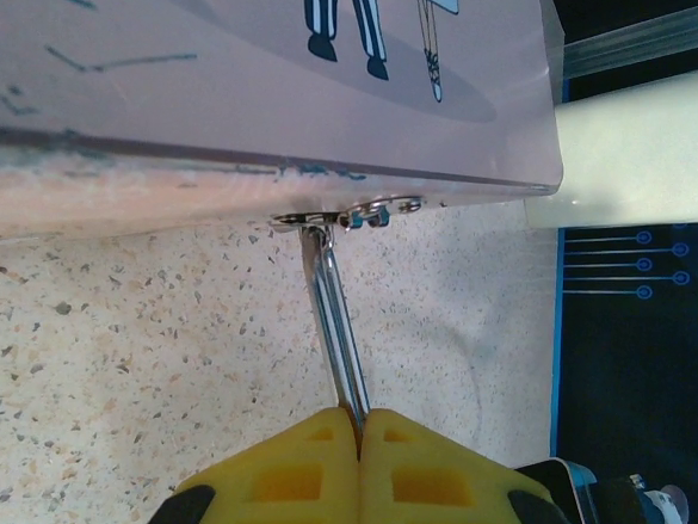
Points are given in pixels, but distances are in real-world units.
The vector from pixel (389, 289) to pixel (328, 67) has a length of 205 millimeters.
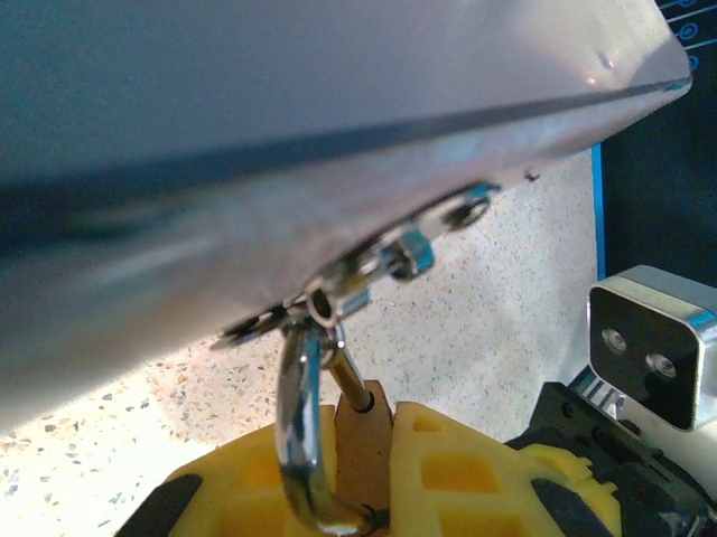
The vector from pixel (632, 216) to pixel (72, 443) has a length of 639 millimeters.
